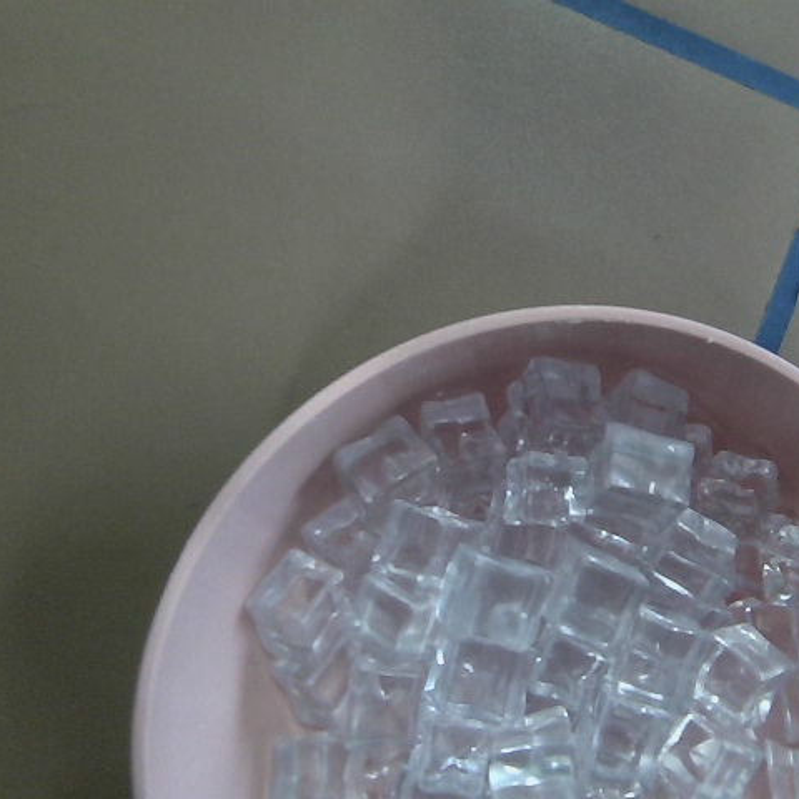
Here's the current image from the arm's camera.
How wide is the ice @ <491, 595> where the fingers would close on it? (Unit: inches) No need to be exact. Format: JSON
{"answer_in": 1}
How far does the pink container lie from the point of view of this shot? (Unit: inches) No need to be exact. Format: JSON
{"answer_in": 8}
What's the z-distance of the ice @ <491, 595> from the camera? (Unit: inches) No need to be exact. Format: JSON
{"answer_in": 9}
